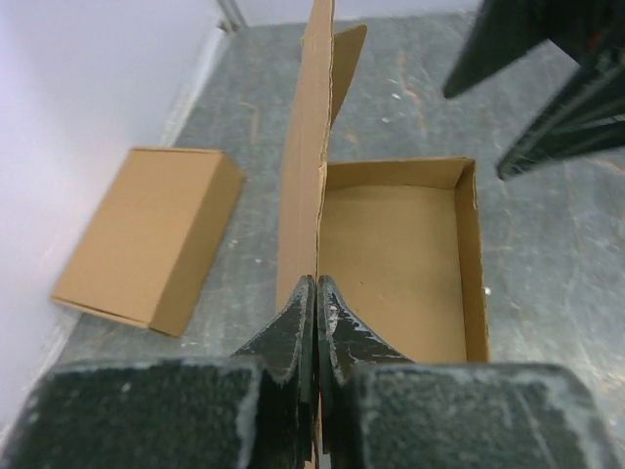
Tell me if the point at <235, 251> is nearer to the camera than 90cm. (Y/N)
Y
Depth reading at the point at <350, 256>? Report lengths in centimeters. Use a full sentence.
The camera is separated from the point at <350, 256> by 43.8cm.
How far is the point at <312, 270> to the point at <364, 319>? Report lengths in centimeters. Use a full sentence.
The actual distance between the point at <312, 270> and the point at <364, 319> is close to 28.0cm.
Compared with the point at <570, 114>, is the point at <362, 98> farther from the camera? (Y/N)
Y
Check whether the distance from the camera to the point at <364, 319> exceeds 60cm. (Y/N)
N
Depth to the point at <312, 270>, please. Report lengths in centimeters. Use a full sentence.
The z-distance from the camera to the point at <312, 270> is 14.5cm.
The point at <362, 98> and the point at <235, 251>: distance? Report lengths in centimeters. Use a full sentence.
distance from the point at <362, 98> to the point at <235, 251> is roughly 30.9cm
